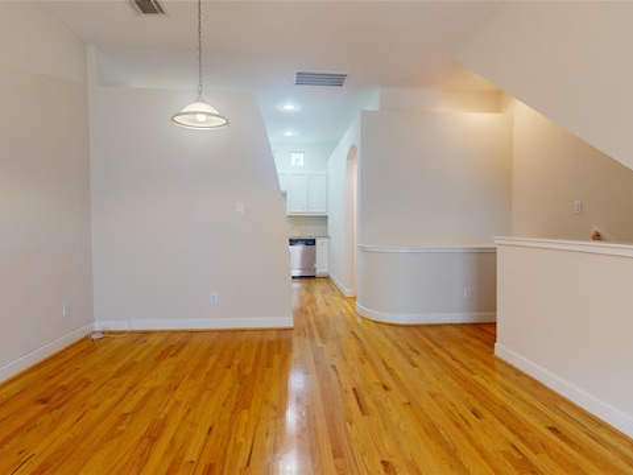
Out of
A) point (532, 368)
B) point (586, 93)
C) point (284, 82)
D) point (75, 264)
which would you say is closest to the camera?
point (586, 93)

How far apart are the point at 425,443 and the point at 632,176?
9.29 feet

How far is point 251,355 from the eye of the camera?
9.65 feet

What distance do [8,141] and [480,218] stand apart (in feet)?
15.1

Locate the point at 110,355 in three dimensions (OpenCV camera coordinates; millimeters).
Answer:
(-1732, 989, 2938)

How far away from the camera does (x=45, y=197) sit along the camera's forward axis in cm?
286

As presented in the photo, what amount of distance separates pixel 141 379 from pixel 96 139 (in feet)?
7.83

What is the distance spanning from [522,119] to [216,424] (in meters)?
4.37

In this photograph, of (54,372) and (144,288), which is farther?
(144,288)

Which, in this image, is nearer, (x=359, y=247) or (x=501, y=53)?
(x=501, y=53)

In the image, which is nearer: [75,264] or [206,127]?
[206,127]

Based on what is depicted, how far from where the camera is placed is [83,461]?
5.29ft

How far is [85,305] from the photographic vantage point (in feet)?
11.2

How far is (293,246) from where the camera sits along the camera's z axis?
708cm

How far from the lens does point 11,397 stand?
222 centimetres

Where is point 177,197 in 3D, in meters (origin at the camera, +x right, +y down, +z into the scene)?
(-1.41, -0.41, 3.56)

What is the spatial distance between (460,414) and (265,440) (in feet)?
3.65

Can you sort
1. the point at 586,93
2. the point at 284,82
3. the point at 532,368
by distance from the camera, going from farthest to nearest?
the point at 284,82, the point at 532,368, the point at 586,93

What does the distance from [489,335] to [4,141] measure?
14.3ft

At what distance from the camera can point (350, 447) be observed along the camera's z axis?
1.71 meters

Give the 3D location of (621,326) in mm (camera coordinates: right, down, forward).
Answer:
(1616, 471, 1866)

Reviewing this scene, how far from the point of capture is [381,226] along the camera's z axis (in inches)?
168

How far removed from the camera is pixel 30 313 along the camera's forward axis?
2714 mm
